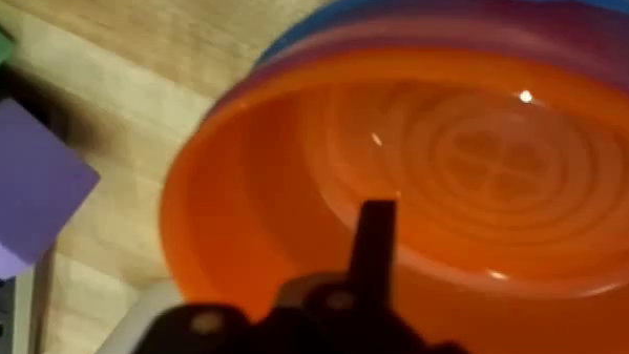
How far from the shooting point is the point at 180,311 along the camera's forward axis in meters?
0.115

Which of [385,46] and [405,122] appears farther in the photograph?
[405,122]

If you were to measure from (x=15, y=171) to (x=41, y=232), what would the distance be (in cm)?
2.0

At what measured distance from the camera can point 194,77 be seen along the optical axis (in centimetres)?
24.3

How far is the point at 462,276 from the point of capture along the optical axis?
20.4cm

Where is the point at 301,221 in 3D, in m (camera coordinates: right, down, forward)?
(-0.003, 0.011, 0.203)

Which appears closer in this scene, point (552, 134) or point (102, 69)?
point (552, 134)

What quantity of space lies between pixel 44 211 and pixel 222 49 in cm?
7.4

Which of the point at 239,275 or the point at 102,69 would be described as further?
the point at 102,69

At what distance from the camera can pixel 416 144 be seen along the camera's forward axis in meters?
0.195

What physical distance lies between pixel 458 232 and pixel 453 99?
0.039 meters

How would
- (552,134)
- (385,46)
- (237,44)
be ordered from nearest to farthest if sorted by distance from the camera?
(385,46)
(552,134)
(237,44)

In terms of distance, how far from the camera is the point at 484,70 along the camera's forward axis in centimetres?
11.5

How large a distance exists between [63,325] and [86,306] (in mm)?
31

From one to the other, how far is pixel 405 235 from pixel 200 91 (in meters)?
0.083

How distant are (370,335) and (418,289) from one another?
0.326 feet

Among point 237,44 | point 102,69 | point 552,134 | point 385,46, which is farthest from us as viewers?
point 102,69

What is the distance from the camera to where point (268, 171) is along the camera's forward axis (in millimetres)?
193

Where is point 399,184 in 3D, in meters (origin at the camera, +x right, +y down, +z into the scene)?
(0.022, 0.002, 0.202)

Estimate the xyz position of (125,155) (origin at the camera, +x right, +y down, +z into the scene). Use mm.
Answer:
(-65, -8, 285)

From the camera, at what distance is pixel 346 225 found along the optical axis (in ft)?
0.687

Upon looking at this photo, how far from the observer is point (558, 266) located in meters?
0.194

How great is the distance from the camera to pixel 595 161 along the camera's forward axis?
0.177m
